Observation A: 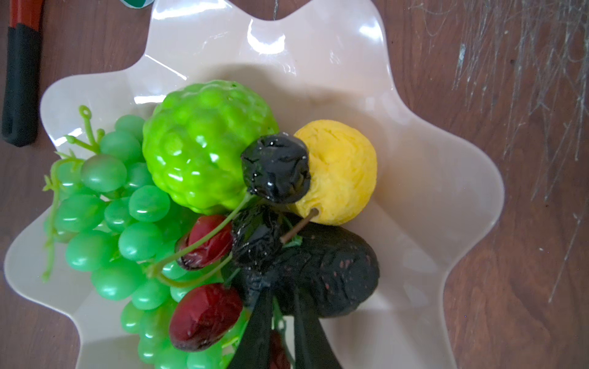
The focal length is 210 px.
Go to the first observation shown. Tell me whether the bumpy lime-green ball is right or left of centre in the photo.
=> left
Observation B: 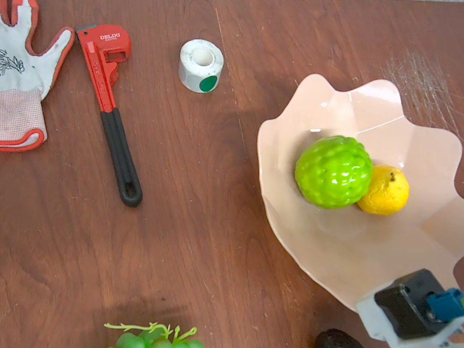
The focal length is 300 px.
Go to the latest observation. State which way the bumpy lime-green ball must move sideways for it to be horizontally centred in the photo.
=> left
